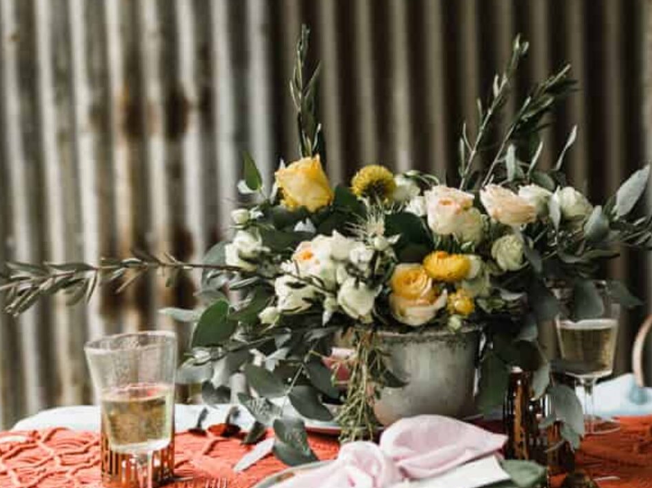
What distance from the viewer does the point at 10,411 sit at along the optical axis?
2976mm

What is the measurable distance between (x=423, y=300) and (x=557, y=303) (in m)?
0.18

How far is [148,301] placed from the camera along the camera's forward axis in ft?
9.61

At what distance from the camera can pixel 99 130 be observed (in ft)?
9.45

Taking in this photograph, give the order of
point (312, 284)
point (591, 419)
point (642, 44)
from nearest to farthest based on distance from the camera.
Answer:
point (312, 284) < point (591, 419) < point (642, 44)

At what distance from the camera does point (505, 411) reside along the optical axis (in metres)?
1.37

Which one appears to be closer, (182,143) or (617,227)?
(617,227)

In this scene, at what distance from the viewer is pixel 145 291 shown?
2.93m

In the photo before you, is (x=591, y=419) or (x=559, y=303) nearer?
(x=559, y=303)

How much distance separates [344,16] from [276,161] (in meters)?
0.41

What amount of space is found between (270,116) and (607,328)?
5.06 feet

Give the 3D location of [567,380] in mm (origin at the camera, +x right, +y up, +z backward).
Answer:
(315, -178, -1394)

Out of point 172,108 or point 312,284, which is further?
point 172,108

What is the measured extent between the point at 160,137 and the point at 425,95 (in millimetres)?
695

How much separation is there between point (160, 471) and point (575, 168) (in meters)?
1.75

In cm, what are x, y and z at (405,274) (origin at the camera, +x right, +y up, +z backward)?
(10, -4, -131)

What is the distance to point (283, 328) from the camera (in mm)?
1422

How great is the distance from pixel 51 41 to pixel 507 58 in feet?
3.85

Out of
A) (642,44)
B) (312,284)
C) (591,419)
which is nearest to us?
(312,284)

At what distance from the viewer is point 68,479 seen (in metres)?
1.45

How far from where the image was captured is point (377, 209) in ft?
4.71

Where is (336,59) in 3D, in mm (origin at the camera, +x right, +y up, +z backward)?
(28, 480, -2838)

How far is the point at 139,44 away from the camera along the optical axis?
9.39 feet
